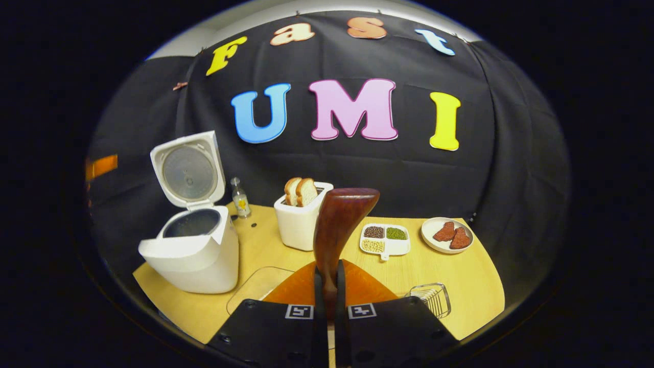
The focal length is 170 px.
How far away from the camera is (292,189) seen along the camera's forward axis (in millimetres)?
445

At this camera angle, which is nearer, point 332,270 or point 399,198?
point 332,270

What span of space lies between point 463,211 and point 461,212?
0.016 metres

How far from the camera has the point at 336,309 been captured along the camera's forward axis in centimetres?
6.3

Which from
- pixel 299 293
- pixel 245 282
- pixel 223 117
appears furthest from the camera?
pixel 223 117

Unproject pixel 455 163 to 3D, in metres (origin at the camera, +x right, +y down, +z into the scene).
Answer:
(0.595, -0.131, 0.576)

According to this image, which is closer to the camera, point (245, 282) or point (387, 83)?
point (245, 282)

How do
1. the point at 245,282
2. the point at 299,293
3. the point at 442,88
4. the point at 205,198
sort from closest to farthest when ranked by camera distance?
the point at 299,293, the point at 245,282, the point at 205,198, the point at 442,88

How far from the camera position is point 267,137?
27.38 inches

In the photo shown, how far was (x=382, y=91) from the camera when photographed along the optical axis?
0.536 m

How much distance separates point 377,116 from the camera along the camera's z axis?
0.587 meters

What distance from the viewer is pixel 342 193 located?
8.9 cm

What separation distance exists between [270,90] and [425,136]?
0.736m

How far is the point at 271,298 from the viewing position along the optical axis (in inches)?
2.79

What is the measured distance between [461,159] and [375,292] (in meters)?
0.804

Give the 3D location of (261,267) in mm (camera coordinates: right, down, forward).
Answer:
(-183, 252, 383)

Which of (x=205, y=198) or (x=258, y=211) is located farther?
(x=258, y=211)

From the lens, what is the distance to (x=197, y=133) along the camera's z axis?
62.7 centimetres

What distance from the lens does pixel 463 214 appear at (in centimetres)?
64.3

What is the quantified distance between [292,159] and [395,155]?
459 millimetres

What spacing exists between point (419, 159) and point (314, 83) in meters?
0.590

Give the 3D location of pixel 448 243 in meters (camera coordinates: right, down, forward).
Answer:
(0.387, 0.198, 0.384)

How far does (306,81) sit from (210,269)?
2.665 feet
